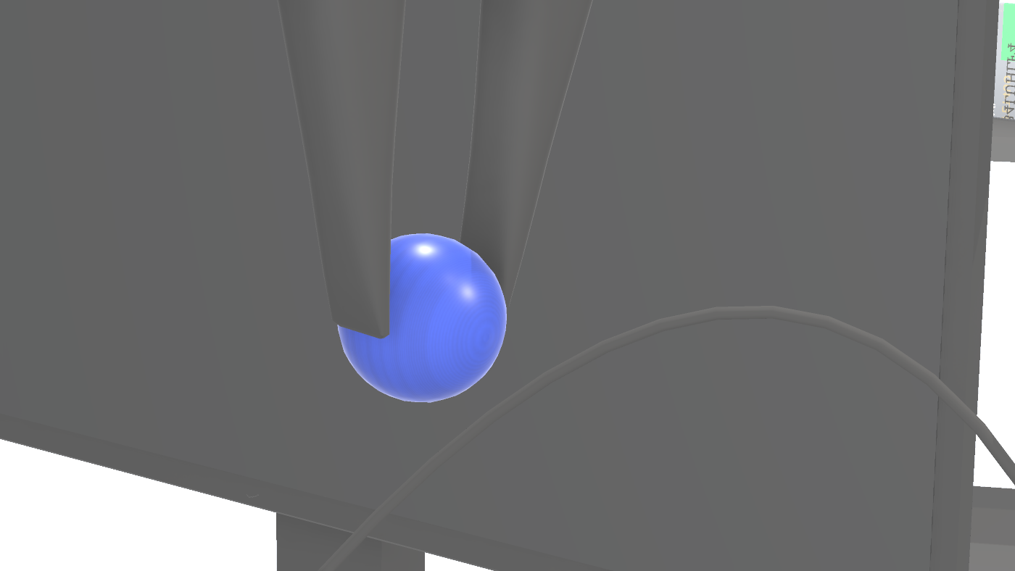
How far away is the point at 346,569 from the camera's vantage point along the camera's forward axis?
3.048ft

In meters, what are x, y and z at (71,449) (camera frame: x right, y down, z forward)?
(-0.180, 0.068, 1.007)

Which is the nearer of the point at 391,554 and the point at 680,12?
the point at 680,12

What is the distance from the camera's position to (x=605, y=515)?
2.731 feet

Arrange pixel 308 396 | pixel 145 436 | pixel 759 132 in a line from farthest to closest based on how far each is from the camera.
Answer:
1. pixel 145 436
2. pixel 308 396
3. pixel 759 132

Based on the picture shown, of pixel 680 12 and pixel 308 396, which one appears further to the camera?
pixel 308 396

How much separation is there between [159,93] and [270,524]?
211.7 cm

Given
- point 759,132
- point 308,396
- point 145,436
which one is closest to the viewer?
point 759,132

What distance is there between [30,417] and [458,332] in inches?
19.77

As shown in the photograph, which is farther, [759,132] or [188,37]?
[188,37]

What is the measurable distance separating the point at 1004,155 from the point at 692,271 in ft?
2.213

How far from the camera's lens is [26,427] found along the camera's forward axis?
1023 mm

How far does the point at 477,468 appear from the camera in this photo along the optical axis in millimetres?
866

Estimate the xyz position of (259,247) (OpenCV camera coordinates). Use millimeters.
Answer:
(-93, -14, 919)

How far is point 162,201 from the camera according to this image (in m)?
0.950

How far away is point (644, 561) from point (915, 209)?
16.4 cm

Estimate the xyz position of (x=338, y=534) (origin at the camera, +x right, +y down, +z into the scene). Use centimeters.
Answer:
(-6.4, 9.5, 92.9)

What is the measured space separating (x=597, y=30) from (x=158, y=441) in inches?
10.97

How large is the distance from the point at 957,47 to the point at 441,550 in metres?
0.280

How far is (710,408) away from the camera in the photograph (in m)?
0.798

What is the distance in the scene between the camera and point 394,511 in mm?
895

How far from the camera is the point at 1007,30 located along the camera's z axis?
1.492 metres

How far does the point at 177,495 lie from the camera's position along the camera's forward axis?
2941mm
